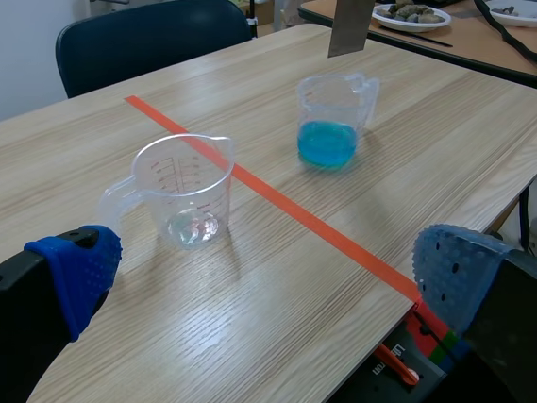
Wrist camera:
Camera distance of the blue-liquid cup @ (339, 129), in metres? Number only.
0.43
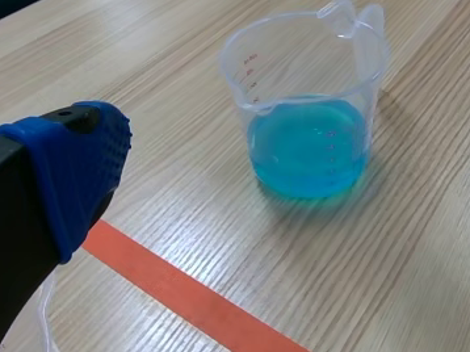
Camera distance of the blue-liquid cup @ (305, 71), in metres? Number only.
0.34
